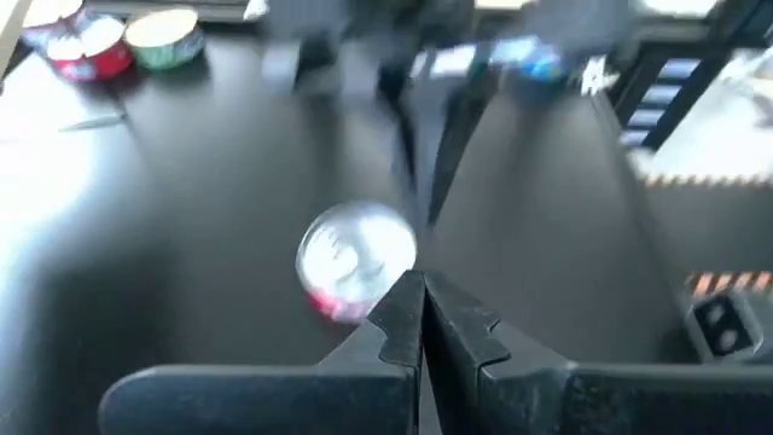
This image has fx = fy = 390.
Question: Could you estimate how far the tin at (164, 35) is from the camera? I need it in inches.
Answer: Roughly 19.1 in.

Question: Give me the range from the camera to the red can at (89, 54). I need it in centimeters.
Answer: Roughly 45.4 cm.

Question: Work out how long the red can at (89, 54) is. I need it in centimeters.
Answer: Roughly 8.4 cm.

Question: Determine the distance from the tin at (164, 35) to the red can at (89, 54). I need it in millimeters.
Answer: Roughly 85 mm.

